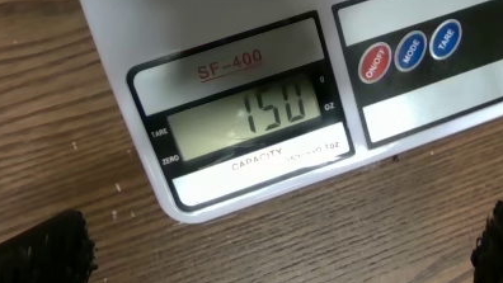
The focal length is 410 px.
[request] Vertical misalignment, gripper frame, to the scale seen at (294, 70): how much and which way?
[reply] 14 mm up
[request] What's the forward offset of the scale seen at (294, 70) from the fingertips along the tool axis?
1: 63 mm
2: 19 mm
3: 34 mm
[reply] 1
